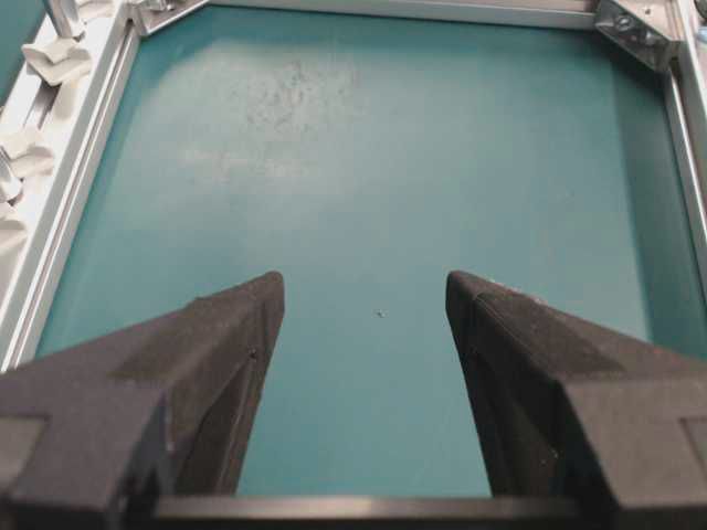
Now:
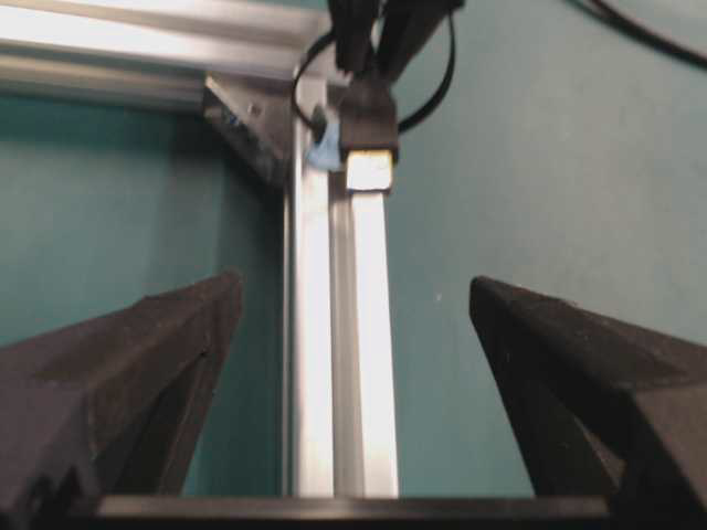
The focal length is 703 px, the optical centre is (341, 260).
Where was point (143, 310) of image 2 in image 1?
on the gripper
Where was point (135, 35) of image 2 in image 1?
out of view
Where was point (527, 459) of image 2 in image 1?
on the gripper
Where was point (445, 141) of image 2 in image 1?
out of view
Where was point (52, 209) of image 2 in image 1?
[492, 94]
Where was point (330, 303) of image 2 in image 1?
out of view
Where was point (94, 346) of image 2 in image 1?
on the gripper
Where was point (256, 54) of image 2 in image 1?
out of view
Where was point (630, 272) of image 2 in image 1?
out of view
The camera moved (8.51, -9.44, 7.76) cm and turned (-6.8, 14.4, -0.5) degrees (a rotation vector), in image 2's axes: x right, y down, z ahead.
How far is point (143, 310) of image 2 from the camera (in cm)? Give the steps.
Same point in image 1: it moves with the camera, so can't triangulate
Depth by eye ~ 12.6 cm
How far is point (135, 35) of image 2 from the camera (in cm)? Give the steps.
Same point in image 1: out of view, so can't triangulate
Depth by eye ~ 23.0 cm
